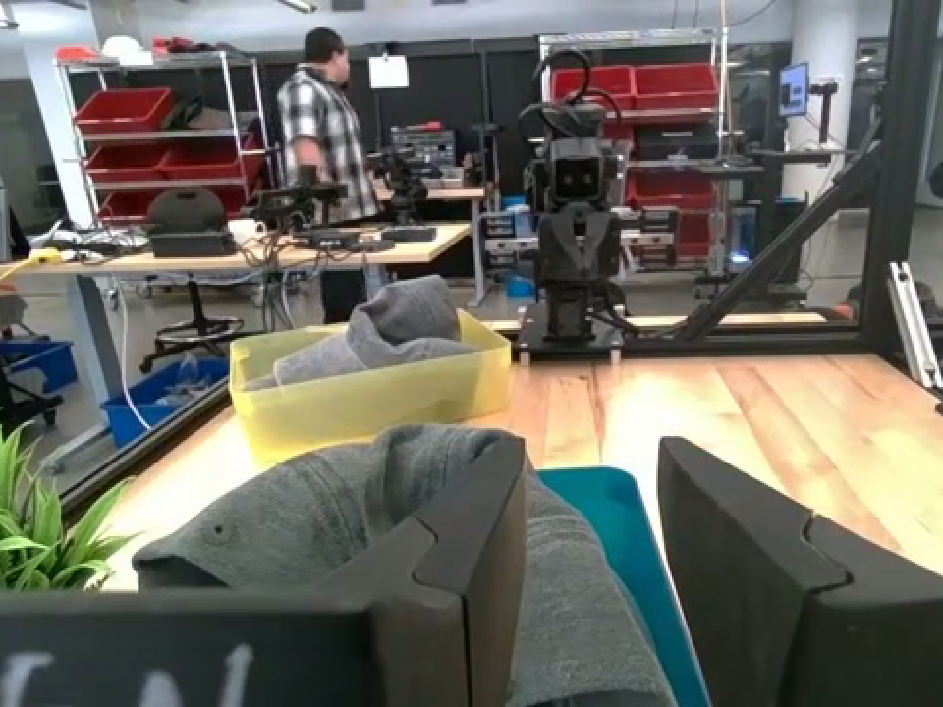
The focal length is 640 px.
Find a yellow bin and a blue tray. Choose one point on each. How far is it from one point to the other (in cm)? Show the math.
Yellow bin: at (307, 415), depth ≈ 57.5 cm
Blue tray: at (600, 489), depth ≈ 35.0 cm
Difference across the image ≈ 24.4 cm
Depth difference = 57.5 − 35.0 = 22.5 cm
Distance = √(difference across the image² + depth difference²) = √(24.4² + 22.5²) = 33.2 cm
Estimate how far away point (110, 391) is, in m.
3.011
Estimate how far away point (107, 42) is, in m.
4.909
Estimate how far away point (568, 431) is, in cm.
61.5
